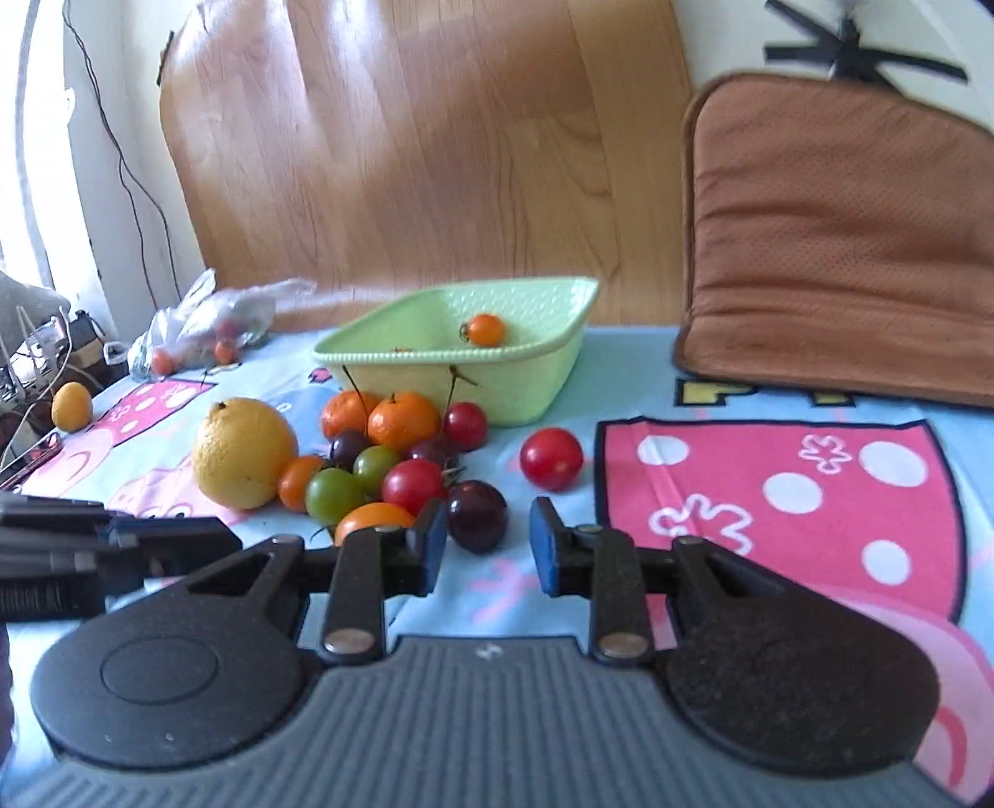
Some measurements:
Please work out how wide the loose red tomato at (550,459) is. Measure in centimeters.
I'd estimate 2.4 centimeters.
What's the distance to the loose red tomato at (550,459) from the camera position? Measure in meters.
The loose red tomato at (550,459) sits about 0.166 meters away.
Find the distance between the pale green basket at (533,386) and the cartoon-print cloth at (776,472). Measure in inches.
The distance is about 4.3 inches.
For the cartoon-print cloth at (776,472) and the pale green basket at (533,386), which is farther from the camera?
The pale green basket is farther.
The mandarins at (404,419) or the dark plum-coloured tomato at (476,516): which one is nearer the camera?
The dark plum-coloured tomato is closer to the camera.
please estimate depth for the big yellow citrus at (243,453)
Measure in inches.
I'd estimate 7.0 inches.
